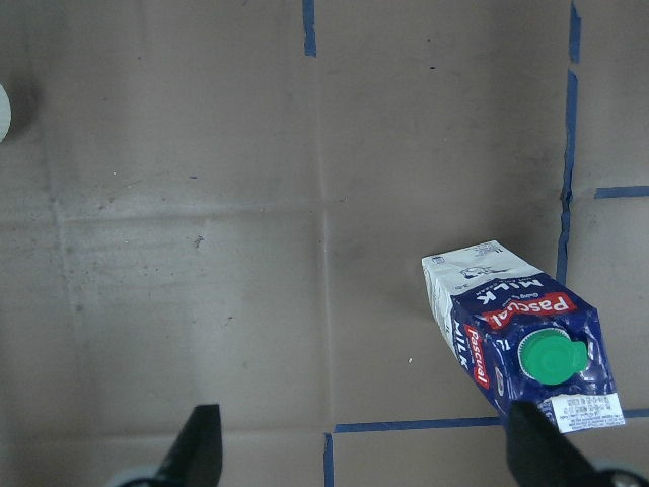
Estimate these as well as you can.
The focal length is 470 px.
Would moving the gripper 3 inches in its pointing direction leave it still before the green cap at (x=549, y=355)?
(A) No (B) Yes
B
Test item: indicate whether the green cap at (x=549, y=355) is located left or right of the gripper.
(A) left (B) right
B
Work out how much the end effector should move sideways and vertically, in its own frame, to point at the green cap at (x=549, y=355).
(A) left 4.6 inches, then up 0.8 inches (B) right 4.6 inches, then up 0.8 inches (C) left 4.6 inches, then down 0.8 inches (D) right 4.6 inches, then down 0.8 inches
D
